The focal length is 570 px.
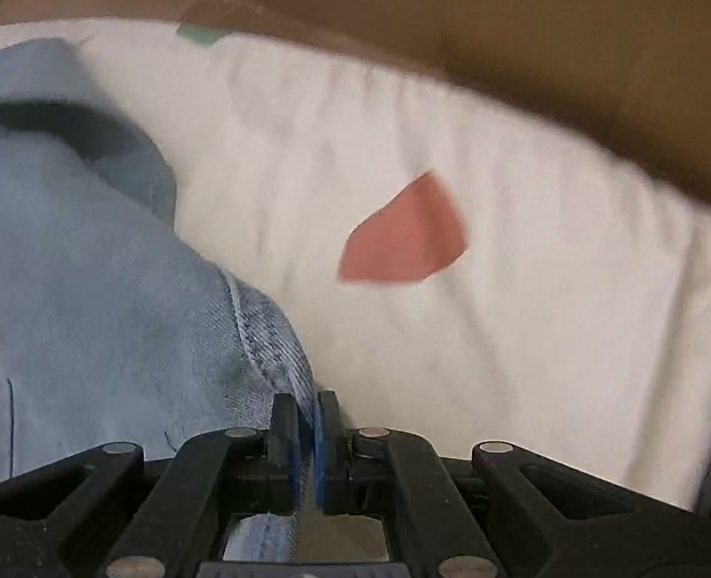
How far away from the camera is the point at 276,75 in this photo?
348 mm

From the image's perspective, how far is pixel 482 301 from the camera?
0.279 m

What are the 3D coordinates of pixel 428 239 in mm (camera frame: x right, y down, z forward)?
(39, -26, 298)

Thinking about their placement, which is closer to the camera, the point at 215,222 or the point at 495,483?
the point at 495,483

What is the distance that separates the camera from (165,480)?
0.078 meters

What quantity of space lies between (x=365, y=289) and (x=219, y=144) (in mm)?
131

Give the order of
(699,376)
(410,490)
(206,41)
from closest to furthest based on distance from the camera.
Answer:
(410,490)
(699,376)
(206,41)

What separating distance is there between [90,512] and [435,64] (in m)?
0.337

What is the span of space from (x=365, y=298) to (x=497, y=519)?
8.35 inches

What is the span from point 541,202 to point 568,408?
10.9 cm

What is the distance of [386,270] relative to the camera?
0.294 m

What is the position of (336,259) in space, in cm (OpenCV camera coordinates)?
(-1.0, -1.6, 29.9)

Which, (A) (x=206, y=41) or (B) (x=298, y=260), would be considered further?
(A) (x=206, y=41)

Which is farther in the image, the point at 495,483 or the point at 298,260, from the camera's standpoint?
the point at 298,260

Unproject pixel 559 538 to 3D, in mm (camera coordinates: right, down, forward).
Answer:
(26, 31, 64)

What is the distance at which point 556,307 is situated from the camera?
0.853 feet

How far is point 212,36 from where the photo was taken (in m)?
0.367

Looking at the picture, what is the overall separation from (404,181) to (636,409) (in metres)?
0.172

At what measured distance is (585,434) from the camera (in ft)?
0.768

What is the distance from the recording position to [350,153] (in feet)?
1.057

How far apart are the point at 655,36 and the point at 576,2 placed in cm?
4.1

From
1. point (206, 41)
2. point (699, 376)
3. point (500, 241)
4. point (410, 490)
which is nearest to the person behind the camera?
point (410, 490)

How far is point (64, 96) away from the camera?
246mm
